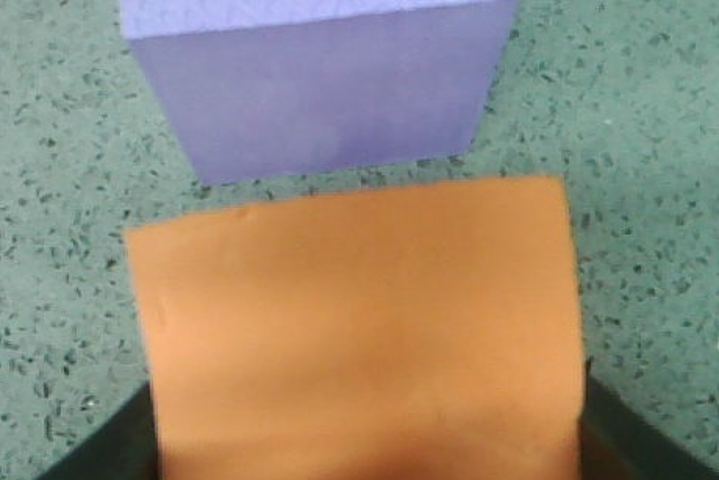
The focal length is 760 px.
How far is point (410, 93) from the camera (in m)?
0.14
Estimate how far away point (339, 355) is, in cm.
9.4
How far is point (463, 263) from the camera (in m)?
0.10
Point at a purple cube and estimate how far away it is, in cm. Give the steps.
Position in the image: (305, 33)
Opposite edges: (130, 41), (504, 41)
Apparent size = 504 - 130 = 374 px
Actual size ≈ 5.8 cm
Distance = focal length * actual size / apparent size = 760 * 5.8 / 374 = 11.8 cm
